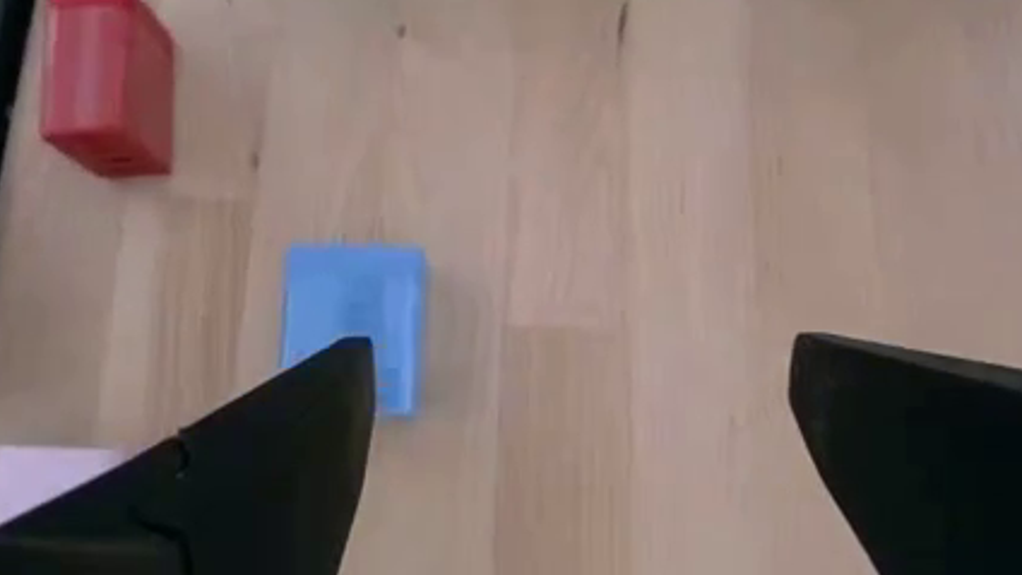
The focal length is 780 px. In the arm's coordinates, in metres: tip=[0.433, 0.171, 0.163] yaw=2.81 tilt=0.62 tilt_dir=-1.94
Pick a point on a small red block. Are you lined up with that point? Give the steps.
Small red block: pixel (107, 75)
Spot straight below the gripper: (537, 421)
Error right in the image ≈ -0.141 m
Error up in the image ≈ 0.107 m
Image right, in the arm's axes = (cos(yaw), sin(yaw)) = (cos(2.81), sin(2.81)) = (-0.946, 0.326)
Image up, in the arm's axes = (-sin(yaw), cos(yaw)) = (-0.326, -0.946)
Move = error right × image right + error up × image up = -0.141 × (-0.946, 0.326) + 0.107 × (-0.326, -0.946) = (0.099, -0.147) m
Target = tip + move = (0.433, 0.171) + (0.099, -0.147) = (0.532, 0.024) m
Length of the move = √(0.099² + (-0.147)²) = 0.177 m
Lined up (within 0.02 m)? 0.177 ≥ 0.02, so no
